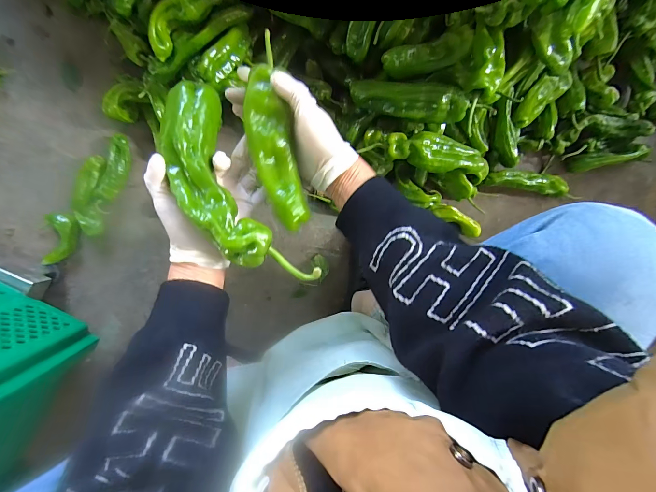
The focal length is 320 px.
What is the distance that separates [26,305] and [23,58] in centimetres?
50.3

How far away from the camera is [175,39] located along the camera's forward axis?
1.592 feet

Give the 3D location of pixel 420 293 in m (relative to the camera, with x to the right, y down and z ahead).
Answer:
(0.089, 0.045, 0.301)

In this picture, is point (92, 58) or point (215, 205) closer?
point (215, 205)

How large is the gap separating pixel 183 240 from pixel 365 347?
11.57 inches

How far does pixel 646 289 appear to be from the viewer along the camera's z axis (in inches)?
10.39

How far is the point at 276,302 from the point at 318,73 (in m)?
0.470

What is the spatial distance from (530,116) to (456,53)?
21.5 cm

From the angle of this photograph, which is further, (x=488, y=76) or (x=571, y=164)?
(x=571, y=164)

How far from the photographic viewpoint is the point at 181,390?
0.281 meters

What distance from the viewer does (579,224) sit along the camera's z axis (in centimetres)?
29.0

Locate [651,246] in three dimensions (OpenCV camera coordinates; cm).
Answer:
(27.2, 0.0, 26.5)

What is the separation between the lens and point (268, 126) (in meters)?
0.343

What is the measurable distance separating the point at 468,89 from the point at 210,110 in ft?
1.164

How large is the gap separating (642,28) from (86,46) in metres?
1.082

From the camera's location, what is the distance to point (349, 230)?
0.358 metres

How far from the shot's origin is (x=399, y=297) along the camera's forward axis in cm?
30.3

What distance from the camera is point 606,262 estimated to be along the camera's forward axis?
270 millimetres

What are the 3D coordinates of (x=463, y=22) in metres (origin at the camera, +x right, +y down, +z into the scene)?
(0.203, -0.335, 0.474)

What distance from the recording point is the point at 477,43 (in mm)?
450

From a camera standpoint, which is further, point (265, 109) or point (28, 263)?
point (28, 263)

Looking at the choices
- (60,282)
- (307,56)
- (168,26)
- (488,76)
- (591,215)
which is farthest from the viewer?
(60,282)

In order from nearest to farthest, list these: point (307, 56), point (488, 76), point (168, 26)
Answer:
point (488, 76) < point (168, 26) < point (307, 56)
